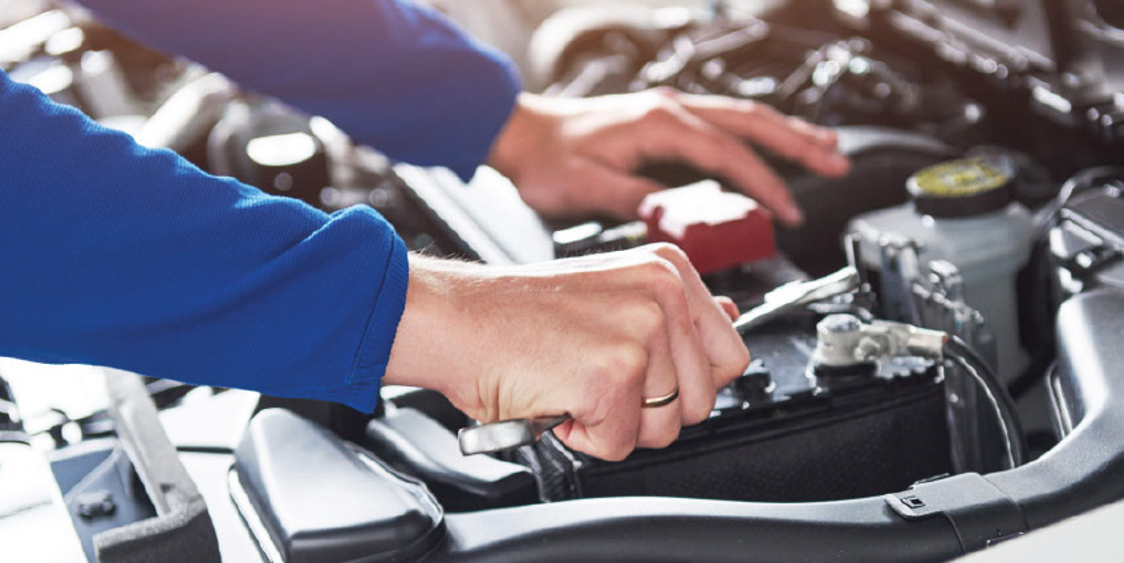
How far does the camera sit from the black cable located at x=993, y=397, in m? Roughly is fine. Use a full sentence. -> From where the picture was taken, the black cable located at x=993, y=397 is about 0.70 m away.
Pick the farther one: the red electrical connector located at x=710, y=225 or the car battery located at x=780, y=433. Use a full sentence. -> Of the red electrical connector located at x=710, y=225 and the car battery located at x=780, y=433, the one sitting further away is the red electrical connector.
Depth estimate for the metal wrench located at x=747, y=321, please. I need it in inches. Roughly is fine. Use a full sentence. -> The depth of the metal wrench located at x=747, y=321 is 29 in.
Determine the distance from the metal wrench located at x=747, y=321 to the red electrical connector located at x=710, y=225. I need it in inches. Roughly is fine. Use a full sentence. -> The straight-line distance between the metal wrench located at x=747, y=321 and the red electrical connector located at x=710, y=225 is 4 in.
